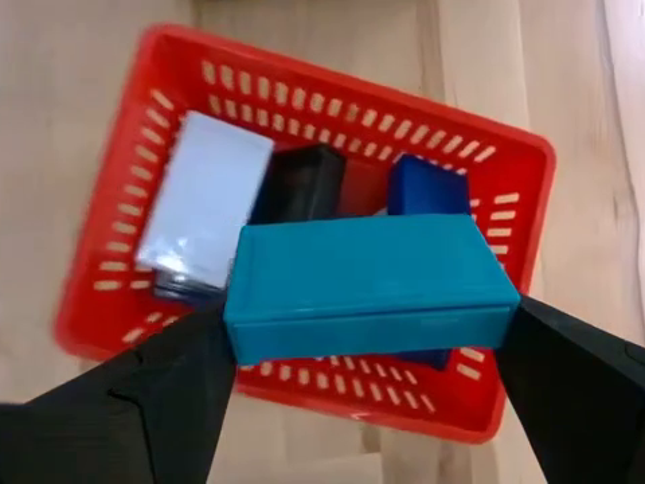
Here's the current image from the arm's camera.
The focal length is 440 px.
Straight-line distance, the teal block seen at (367, 285) to the spot at pixel (305, 148): 102 millimetres.
Measured point to point, the red tray seen at (307, 82) and the lavender block seen at (206, 188) are 56 millimetres apart.
In camera coordinates, the spot at pixel (305, 148) has a depth of 185 millimetres.
